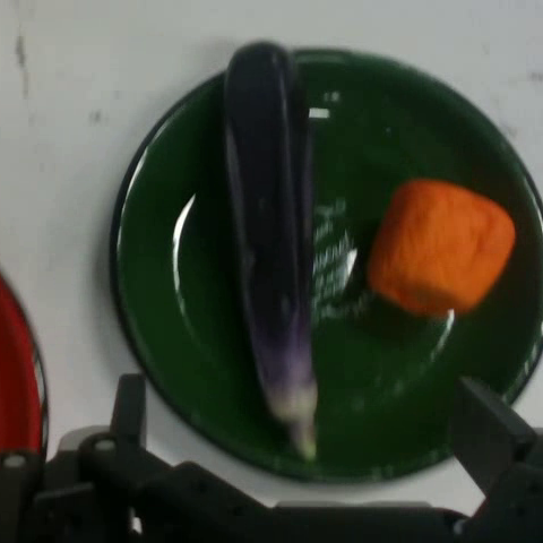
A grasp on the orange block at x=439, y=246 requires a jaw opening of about 2.3 inches.
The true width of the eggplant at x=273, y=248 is 1.4 inches.
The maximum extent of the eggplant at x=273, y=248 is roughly 7.1 inches.
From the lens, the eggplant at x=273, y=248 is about 12.4 inches away.
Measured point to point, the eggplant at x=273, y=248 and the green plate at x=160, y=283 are 2.7 inches apart.
